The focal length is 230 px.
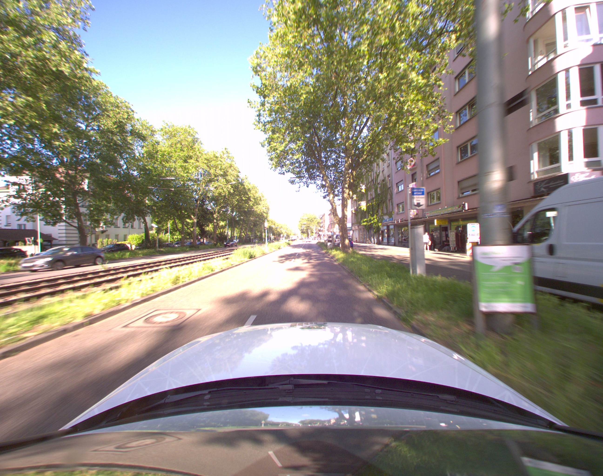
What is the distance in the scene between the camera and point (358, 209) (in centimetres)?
5275

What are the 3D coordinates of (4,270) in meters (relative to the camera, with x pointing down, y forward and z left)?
(2.06, 13.81, 18.42)

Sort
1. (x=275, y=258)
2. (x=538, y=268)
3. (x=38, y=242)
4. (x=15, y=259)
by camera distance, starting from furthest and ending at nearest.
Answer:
(x=38, y=242), (x=15, y=259), (x=275, y=258), (x=538, y=268)

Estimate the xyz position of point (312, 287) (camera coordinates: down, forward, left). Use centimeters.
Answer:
(157, 710, -21)

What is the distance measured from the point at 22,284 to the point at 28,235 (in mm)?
38857

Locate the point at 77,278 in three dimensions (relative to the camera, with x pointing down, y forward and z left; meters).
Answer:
(1.95, 10.65, 10.79)

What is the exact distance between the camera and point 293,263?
13967mm

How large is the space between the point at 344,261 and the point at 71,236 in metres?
50.0

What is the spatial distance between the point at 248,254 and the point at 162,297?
929cm

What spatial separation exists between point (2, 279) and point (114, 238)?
43.1 m

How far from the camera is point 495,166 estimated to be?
3.04 m

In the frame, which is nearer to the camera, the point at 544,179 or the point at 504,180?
the point at 504,180

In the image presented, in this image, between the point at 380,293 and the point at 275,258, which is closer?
the point at 380,293

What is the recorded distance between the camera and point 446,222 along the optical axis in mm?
20026

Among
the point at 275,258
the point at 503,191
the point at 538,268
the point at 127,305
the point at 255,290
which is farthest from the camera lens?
the point at 275,258

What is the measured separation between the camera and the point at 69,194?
24040 mm

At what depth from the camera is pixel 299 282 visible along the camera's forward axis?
7.97m

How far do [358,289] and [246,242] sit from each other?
76665 mm

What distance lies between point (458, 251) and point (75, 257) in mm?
28449

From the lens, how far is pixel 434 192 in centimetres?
2374

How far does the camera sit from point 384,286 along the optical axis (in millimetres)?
5618

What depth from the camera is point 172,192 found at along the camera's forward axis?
31899mm

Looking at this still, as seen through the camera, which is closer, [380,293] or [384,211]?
[380,293]
